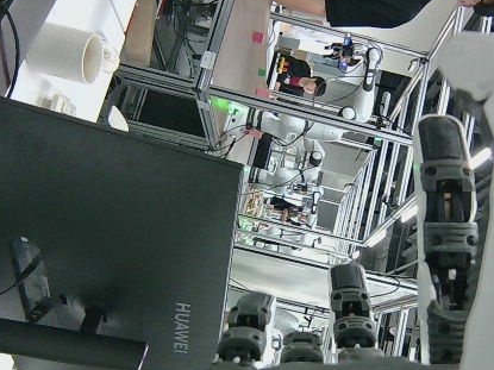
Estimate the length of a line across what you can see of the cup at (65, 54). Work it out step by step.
Physical size ~ 8.0 cm
Opposite edges: (60, 76), (72, 27)
Size in pixels = sqrt((72 - 60)**2 + (76 - 27)**2) = 50 px
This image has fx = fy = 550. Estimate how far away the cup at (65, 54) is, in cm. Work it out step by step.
Depth = focal length * physical size / size in pixels = 550 * 8.0 / 50 = 88.0 cm
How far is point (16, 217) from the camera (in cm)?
63.6
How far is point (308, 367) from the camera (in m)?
0.134
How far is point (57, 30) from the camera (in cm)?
87.9
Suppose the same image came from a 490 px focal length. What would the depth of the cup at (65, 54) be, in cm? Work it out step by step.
Depth = focal length * physical size / size in pixels = 490 * 8.0 / 50 = 78.4 cm
